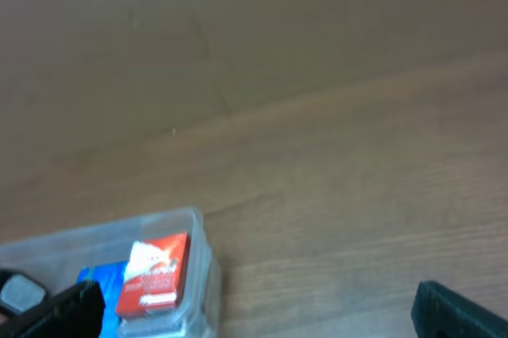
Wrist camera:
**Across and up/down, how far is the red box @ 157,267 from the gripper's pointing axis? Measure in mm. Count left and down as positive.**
[105, 160]

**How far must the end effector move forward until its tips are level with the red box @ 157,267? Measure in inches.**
8.2

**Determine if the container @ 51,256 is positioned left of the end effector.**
Yes.

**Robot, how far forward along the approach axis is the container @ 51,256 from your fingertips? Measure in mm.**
271

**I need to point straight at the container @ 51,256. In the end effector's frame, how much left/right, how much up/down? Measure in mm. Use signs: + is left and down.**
[266, 196]

